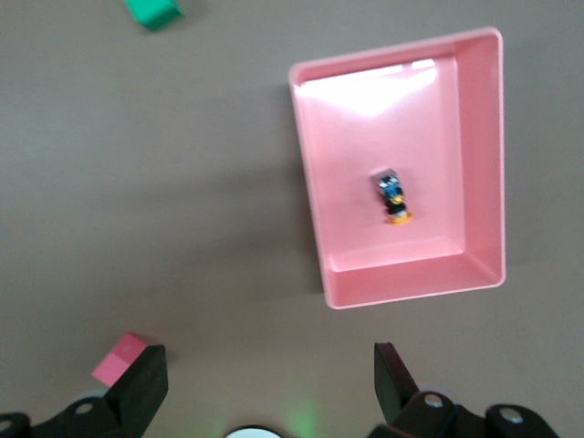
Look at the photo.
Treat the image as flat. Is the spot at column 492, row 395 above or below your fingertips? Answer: below
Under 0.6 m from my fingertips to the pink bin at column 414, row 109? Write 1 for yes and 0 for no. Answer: 1
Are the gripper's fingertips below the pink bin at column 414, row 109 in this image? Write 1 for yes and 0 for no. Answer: 1
